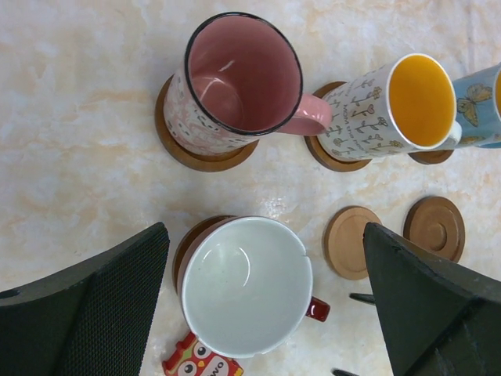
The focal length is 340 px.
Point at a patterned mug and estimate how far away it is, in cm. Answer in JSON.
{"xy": [378, 95], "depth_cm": 29.0}
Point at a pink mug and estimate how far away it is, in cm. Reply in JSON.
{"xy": [236, 98], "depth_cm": 34.5}
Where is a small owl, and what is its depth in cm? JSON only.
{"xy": [194, 360], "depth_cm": 31.7}
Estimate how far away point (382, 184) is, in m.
0.442
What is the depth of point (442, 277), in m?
0.086
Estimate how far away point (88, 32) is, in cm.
30.7
